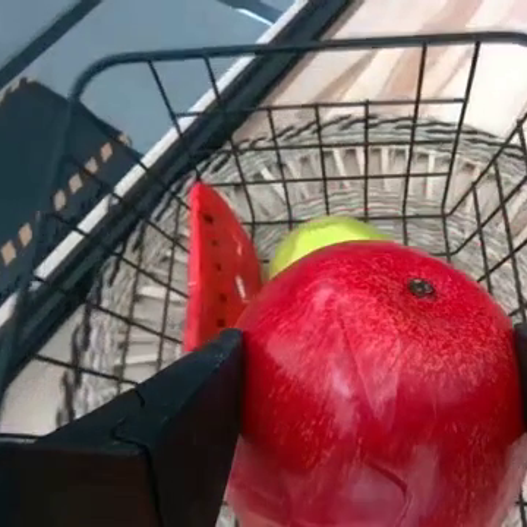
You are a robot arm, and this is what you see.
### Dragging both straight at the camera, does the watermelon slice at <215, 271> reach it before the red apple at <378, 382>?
no

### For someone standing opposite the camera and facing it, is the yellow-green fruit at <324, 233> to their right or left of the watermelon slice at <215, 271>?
left

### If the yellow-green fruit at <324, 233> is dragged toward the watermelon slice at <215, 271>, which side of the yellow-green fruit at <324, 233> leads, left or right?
left

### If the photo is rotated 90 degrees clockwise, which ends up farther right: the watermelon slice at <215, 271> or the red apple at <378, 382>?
the watermelon slice

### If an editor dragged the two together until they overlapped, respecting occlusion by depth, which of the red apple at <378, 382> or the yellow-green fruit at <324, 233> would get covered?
the yellow-green fruit

